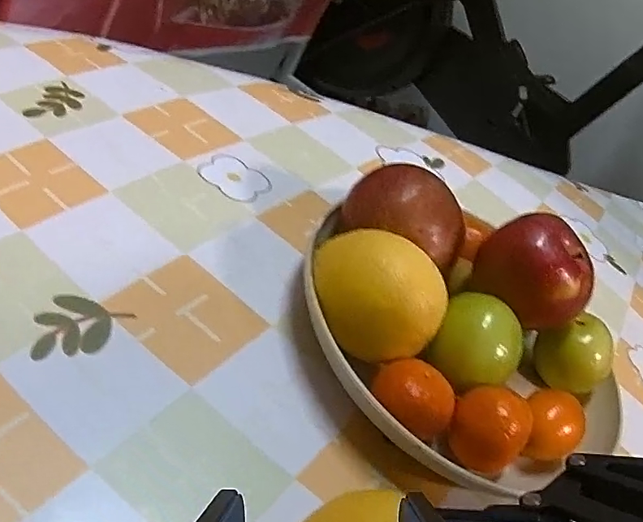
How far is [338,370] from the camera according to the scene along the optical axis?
243mm

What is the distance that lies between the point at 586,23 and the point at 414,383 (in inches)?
55.50

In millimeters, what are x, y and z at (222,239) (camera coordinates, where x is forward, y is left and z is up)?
(304, 50, 12)

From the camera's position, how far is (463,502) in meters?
0.246

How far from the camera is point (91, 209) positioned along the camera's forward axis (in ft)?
0.921

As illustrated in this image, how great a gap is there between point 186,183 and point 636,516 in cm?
26.8

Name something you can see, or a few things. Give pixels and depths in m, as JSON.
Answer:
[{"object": "black exercise bike", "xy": [482, 81], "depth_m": 1.284}]

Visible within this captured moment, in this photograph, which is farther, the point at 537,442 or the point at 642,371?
the point at 642,371

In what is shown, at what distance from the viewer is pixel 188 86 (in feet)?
1.327

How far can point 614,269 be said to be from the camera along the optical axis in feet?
1.606

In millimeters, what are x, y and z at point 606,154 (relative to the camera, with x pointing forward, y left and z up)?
(1435, -729, 297)

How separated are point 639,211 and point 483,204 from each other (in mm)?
322

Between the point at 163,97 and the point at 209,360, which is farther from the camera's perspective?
the point at 163,97

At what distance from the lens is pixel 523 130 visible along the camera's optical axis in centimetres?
126.8

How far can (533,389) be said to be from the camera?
0.317 metres

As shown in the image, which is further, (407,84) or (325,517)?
(407,84)

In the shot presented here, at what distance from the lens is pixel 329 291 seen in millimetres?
255

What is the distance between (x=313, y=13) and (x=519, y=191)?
0.939 m
